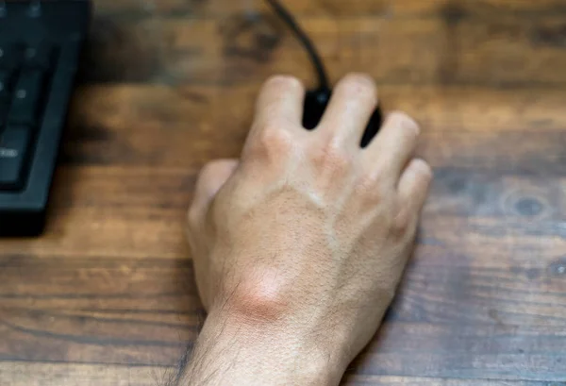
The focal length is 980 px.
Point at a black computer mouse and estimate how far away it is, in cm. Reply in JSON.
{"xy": [320, 107], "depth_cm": 52.5}
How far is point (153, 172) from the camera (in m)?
0.54
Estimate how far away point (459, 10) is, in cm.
58.7
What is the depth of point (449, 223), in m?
0.51
